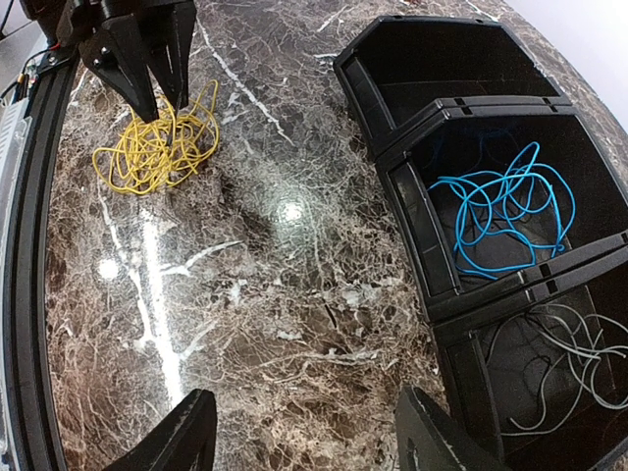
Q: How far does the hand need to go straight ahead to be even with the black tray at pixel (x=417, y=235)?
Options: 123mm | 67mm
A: 123mm
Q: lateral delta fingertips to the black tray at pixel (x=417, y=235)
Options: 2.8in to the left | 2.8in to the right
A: 2.8in to the right
